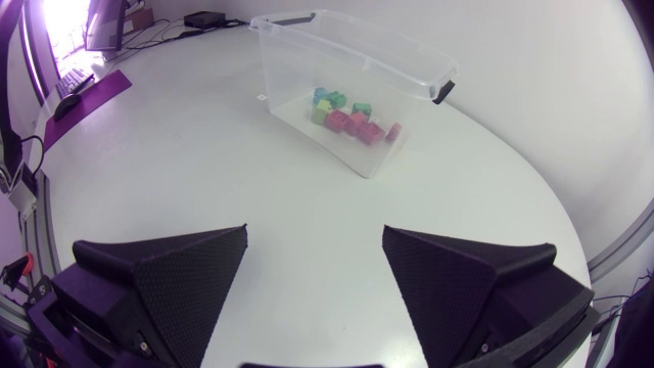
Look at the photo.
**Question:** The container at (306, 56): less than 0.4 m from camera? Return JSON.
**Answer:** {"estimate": true}

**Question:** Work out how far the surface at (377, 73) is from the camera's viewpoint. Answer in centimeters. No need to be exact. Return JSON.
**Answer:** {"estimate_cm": 20}

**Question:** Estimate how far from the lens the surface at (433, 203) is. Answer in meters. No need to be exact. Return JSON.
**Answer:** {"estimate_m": 0.32}

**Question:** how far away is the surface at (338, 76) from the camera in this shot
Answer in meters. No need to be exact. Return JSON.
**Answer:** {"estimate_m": 0.24}

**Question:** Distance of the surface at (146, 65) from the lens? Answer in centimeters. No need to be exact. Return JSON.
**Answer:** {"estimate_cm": 55}

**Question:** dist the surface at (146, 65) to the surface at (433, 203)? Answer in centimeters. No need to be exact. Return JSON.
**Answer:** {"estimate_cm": 87}

